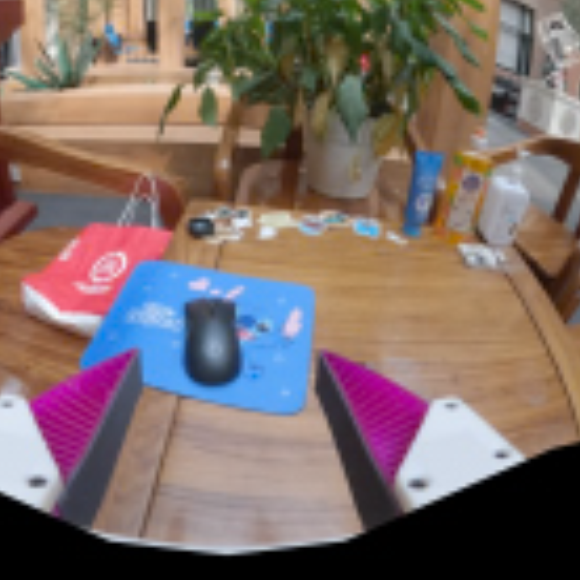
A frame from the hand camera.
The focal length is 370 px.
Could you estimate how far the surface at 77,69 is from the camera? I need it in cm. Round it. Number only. 224
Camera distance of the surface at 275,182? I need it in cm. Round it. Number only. 119
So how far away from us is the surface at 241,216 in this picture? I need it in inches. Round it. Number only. 25
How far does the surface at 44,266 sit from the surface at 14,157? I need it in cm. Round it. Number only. 31
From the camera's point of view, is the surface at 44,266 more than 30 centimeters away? yes
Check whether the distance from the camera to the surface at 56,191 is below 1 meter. no
